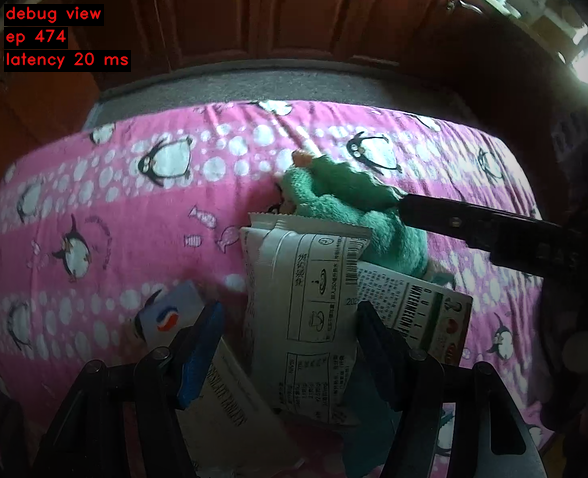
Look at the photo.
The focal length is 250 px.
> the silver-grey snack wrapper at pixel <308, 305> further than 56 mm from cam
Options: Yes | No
Yes
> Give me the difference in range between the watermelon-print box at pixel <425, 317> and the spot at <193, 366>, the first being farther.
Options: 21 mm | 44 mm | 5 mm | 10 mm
44 mm
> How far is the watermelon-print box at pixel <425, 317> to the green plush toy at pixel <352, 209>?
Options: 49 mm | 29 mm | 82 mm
82 mm
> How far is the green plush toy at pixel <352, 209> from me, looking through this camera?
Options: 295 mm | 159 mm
159 mm
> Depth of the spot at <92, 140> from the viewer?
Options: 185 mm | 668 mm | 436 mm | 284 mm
185 mm
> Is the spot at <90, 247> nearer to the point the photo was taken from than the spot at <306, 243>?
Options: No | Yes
No
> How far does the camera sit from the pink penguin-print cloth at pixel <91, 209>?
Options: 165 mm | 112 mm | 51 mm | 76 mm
165 mm
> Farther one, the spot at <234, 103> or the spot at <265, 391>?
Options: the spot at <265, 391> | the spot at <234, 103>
the spot at <234, 103>
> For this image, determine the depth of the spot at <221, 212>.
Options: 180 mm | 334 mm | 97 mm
180 mm
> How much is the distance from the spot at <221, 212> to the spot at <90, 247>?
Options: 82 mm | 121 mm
121 mm
